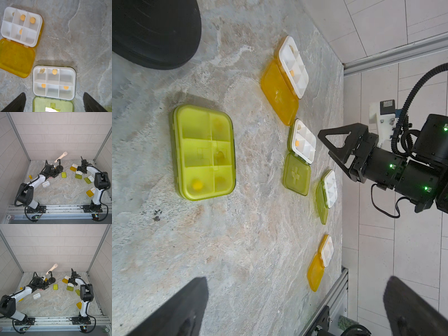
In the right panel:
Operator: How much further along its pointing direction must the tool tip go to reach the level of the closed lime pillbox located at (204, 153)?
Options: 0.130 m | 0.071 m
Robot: 0.130 m
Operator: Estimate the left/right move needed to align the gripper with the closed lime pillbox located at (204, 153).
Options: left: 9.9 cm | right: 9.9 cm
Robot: left: 9.9 cm
